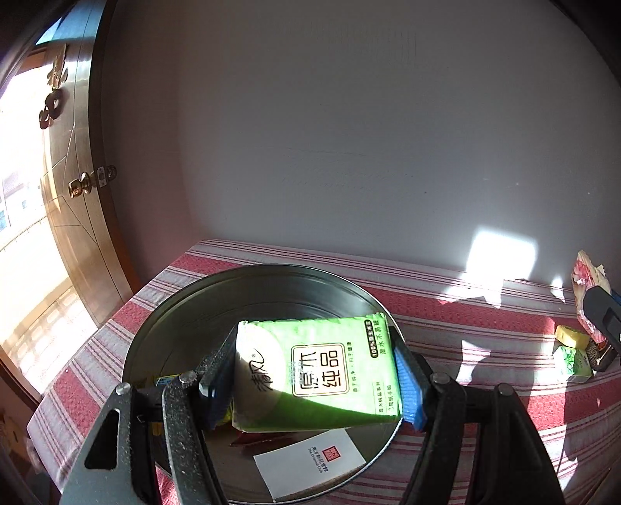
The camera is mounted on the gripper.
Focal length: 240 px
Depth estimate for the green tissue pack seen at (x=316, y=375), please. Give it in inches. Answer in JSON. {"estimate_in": 3.5}
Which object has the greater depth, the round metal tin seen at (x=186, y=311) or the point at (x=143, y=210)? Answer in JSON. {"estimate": "point at (x=143, y=210)"}
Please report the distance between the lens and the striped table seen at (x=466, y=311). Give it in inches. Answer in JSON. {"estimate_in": 12.3}
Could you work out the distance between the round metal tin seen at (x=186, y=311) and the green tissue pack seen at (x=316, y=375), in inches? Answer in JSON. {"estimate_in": 9.3}
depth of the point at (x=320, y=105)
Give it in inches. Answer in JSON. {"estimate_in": 13.4}
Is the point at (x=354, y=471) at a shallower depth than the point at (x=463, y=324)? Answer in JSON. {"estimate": true}
